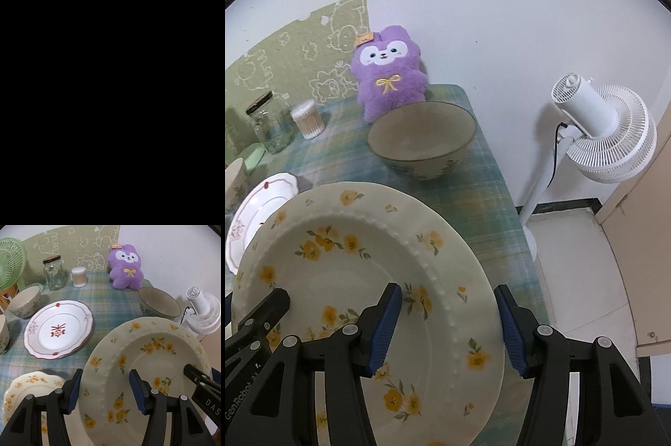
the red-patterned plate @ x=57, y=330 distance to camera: 23.1 cm.
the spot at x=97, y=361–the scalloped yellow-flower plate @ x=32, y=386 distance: 15.2 cm.
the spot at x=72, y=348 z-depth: 18.0 cm.
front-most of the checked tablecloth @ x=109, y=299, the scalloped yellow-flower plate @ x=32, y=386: The scalloped yellow-flower plate.
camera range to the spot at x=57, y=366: 18.7 cm.
